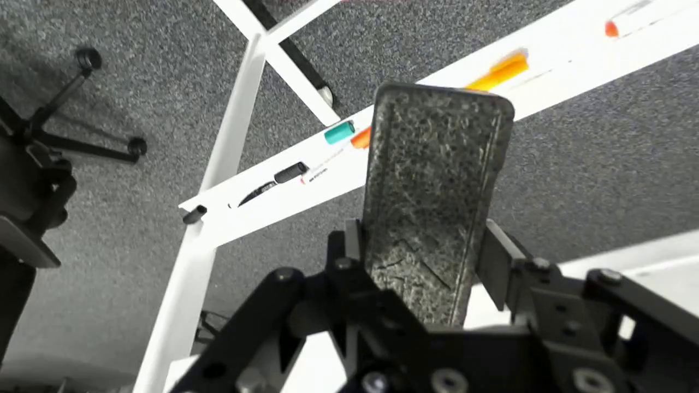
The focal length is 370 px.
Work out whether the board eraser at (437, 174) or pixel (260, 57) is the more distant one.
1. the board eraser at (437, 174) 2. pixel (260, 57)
2
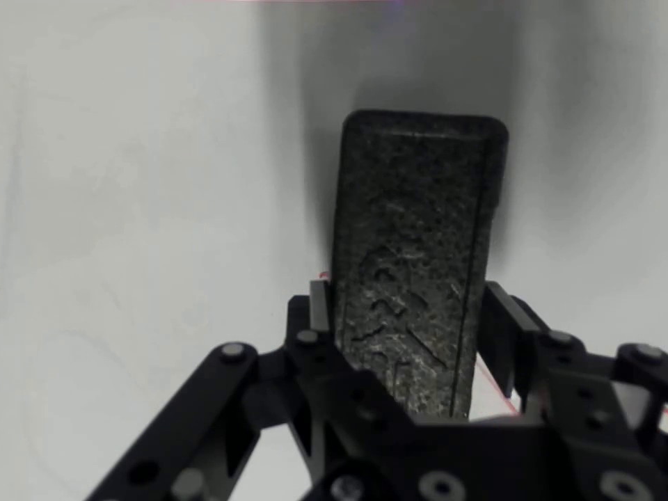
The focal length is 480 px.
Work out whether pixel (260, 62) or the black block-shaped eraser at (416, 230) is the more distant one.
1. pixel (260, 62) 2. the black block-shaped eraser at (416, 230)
1
